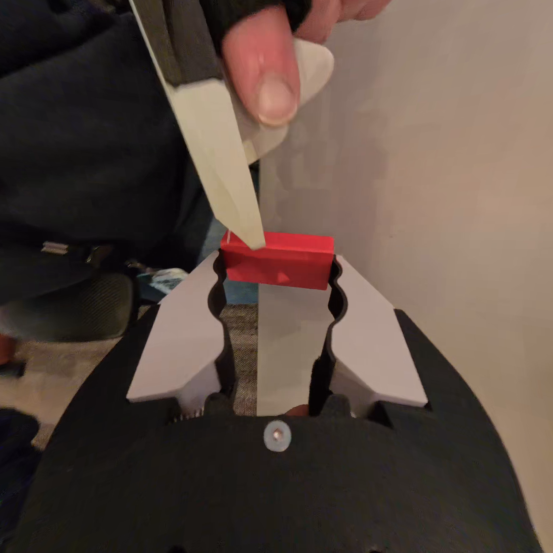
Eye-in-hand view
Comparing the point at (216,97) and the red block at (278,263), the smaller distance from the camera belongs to the point at (216,97).
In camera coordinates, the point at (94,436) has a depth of 5.2 cm.
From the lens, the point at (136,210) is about 24.9 cm away.
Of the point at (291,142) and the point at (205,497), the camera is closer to the point at (205,497).
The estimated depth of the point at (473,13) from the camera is 23.7 cm.
